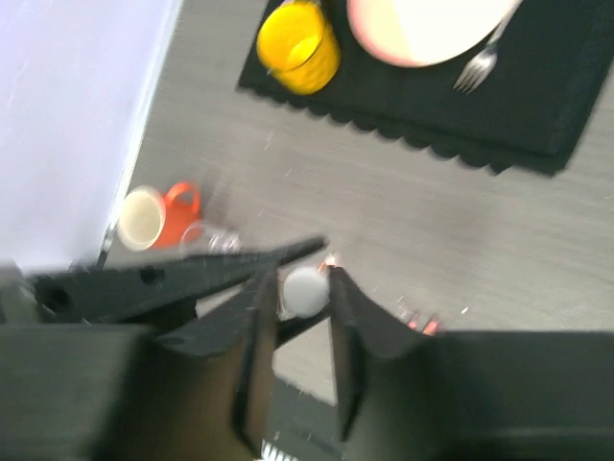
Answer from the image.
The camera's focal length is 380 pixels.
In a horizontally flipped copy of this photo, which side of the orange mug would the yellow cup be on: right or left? Left.
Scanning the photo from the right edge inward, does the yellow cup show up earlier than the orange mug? Yes.
